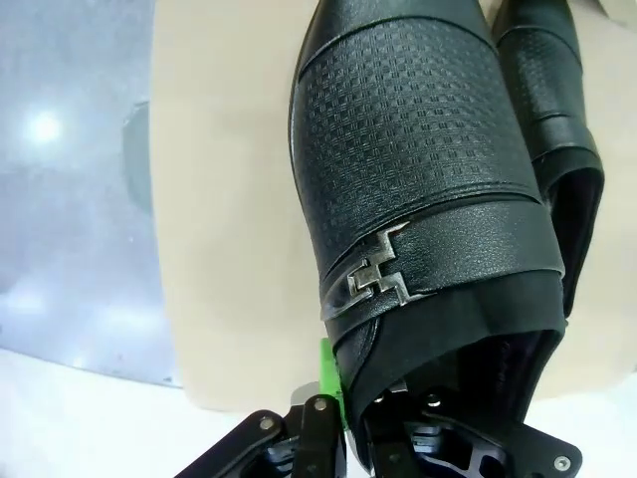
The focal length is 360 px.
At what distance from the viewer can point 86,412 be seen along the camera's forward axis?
139.9cm

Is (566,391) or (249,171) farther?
(566,391)

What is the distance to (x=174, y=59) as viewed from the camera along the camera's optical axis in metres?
0.227

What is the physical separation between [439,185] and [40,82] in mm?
1525

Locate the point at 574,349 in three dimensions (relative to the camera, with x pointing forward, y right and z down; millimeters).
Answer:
(339, 288, 105)

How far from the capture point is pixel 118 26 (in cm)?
88.2

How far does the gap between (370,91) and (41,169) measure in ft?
4.904

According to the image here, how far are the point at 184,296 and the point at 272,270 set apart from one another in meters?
0.085

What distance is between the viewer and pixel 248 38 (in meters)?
0.224

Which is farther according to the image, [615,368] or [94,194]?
[94,194]

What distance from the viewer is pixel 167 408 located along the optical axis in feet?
4.691

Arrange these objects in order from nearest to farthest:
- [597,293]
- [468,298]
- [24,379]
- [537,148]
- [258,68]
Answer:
[468,298]
[537,148]
[258,68]
[597,293]
[24,379]

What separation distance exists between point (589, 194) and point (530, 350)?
5.89 inches

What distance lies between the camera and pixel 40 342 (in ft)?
4.448

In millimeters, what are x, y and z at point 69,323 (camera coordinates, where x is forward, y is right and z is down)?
(1309, -1151, 289)

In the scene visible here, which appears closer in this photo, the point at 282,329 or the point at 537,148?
the point at 537,148

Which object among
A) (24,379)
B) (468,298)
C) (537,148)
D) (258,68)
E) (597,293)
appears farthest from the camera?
(24,379)

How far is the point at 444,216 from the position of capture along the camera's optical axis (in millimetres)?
95

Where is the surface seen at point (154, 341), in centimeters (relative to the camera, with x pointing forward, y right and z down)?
(132.5, -69.7, 33.6)

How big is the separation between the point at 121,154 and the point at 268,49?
106.9 cm

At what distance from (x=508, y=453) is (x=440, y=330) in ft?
0.124

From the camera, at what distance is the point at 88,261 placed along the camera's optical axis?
3.935ft

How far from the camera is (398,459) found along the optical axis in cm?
7.7
